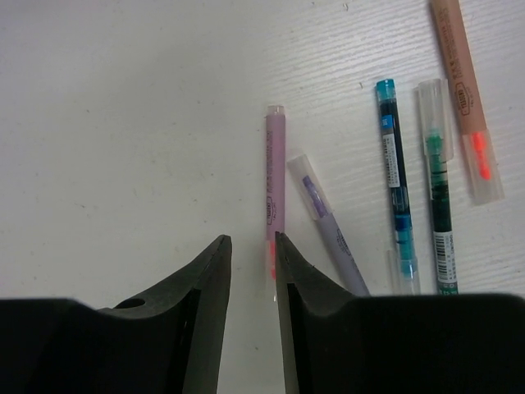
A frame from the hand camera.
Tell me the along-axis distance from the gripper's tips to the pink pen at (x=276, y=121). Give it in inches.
3.0in

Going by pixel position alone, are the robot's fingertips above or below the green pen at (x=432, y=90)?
Below

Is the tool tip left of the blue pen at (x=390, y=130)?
Yes

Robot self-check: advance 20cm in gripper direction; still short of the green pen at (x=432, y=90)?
No

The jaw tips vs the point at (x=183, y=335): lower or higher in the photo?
Higher

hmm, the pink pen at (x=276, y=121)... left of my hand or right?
Right

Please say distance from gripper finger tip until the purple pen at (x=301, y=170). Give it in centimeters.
6.4cm

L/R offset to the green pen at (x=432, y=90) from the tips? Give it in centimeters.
9.7cm right

